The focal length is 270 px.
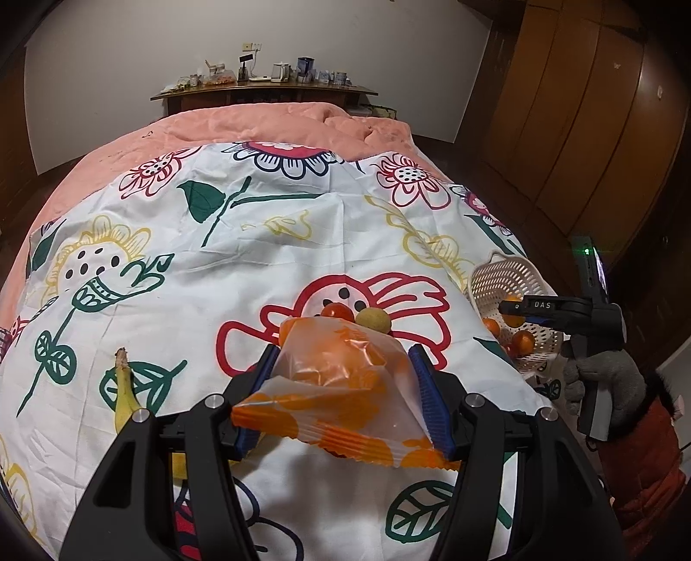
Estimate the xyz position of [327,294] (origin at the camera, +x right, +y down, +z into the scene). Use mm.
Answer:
(-14, 10, 240)

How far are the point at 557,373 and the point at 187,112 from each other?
5.069ft

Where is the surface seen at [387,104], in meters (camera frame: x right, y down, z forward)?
(0.508, -2.030, 2.501)

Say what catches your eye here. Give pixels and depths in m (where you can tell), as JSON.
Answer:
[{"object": "basket", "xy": [501, 276], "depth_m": 0.366}, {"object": "floral sheet", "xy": [259, 242], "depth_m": 0.245}, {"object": "pink quilt", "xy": [277, 121], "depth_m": 0.705}, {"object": "yellow-green fruit", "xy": [374, 318], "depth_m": 0.209}, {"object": "red fruit", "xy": [335, 312]}, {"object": "banana", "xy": [125, 401]}]

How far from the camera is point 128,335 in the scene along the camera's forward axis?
0.482 ft

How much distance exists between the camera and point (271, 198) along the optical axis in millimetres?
352

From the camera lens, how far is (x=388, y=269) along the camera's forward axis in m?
0.263

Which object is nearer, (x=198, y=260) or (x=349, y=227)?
(x=198, y=260)

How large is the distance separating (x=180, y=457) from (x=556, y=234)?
6.859 ft

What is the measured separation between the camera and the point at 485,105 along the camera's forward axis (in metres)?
2.301

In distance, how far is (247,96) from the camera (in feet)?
5.835

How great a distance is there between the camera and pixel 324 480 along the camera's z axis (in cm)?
12.7

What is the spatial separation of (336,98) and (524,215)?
1864mm

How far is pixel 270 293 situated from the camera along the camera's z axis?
224 millimetres

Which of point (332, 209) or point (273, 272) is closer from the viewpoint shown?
point (273, 272)

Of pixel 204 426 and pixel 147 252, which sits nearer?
pixel 204 426

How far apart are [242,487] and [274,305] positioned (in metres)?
0.146

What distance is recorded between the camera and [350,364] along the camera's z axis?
93 millimetres
